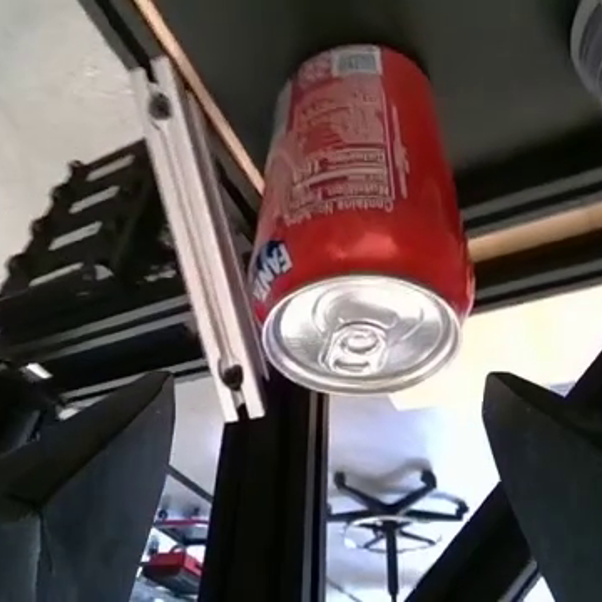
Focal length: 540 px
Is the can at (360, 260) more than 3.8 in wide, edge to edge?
nope
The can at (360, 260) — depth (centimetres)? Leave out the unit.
13.8
